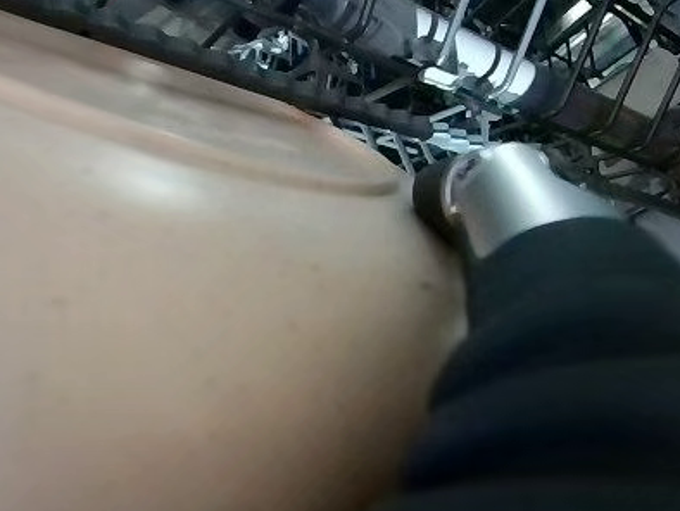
Between the beige plate at (31,335) and the point at (128,373), the distance is 12 mm.
The distance between the lens and the point at (107,397) is 61 mm.
A string stretched from the point at (19,437) to the point at (25,334) would measure 12 mm.
The distance from the point at (31,428) to the point at (57,340) is 10 mm.
Measured from the camera, the beige plate at (31,335) is 59 mm away.
From the viewpoint of this photo, the point at (19,437) is 57 mm away.
